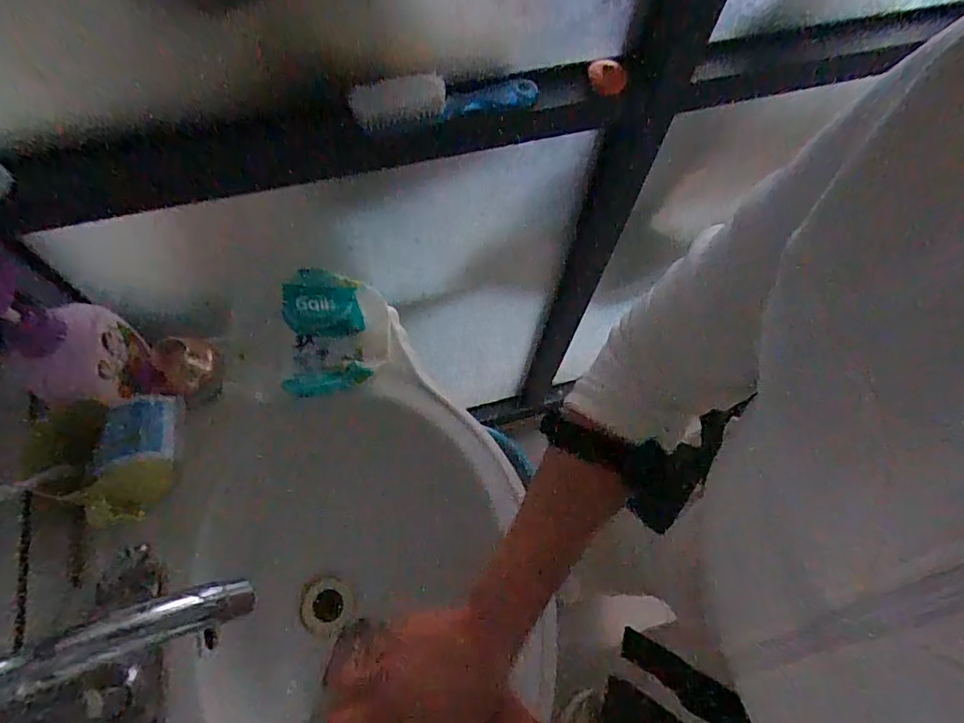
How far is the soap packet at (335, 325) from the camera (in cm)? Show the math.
Edges: (316, 268), (316, 397)
Physical size ≈ 14.4 cm
Size in pixels = 397 − 268 = 129 px
Focal length ≈ 530 px
Depth = focal length × physical size ÷ size in pixels = 530 × 14.4 ÷ 129 = 59.2 cm
